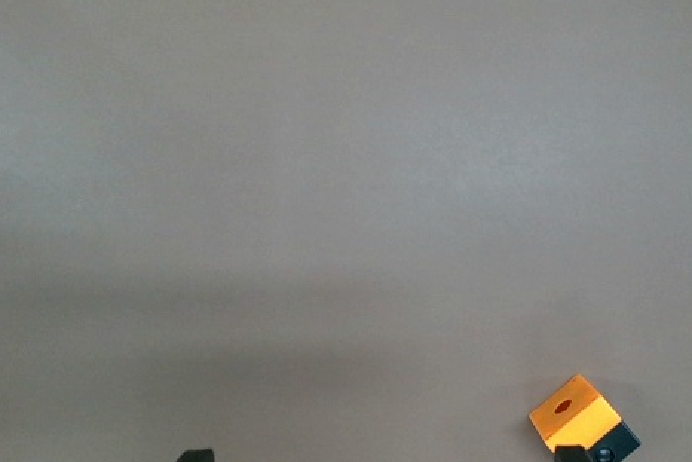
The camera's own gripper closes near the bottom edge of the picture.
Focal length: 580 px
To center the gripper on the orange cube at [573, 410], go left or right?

Looks like right.

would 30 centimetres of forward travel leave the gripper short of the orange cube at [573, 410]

Yes.

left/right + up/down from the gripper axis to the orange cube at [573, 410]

Shift 16.2 centimetres right and 14.6 centimetres down.

